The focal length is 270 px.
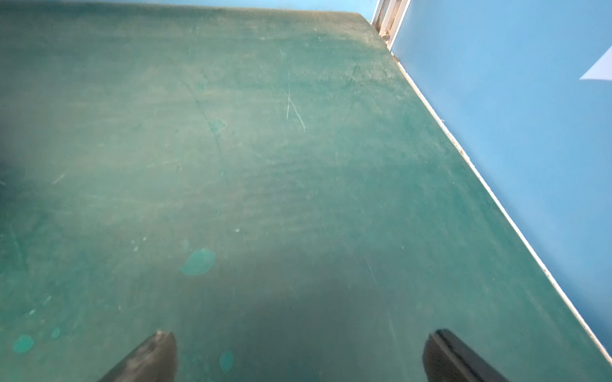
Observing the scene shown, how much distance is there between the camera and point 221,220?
187 mm

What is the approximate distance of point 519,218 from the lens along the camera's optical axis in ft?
0.986

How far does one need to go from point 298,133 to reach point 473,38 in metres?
0.257

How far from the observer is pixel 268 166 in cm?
22.2

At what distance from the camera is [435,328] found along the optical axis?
0.172m

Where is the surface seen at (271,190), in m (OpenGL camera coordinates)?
(-0.027, 0.000, -0.209)

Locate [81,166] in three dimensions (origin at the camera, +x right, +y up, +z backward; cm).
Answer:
(-16.2, 1.7, -19.0)

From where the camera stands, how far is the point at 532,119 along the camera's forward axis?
0.937 ft

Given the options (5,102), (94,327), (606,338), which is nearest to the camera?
(94,327)

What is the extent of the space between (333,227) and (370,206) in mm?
38

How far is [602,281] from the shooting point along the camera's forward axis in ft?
0.793

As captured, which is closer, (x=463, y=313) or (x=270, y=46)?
(x=463, y=313)

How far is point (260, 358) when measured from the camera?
14.5cm

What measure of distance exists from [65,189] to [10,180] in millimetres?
35

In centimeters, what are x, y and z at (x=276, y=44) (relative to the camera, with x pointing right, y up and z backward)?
(-3.6, 16.3, -33.0)

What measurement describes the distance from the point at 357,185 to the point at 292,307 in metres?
0.108

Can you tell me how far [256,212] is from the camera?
0.641 feet

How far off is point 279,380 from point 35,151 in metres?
0.222

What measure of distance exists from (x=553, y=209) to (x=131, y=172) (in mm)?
374

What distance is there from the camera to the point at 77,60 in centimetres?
25.2

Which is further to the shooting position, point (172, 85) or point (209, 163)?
point (172, 85)

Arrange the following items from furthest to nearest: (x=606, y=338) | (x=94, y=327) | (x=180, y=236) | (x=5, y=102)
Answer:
(x=606, y=338)
(x=5, y=102)
(x=180, y=236)
(x=94, y=327)

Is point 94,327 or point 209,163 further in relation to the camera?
point 209,163
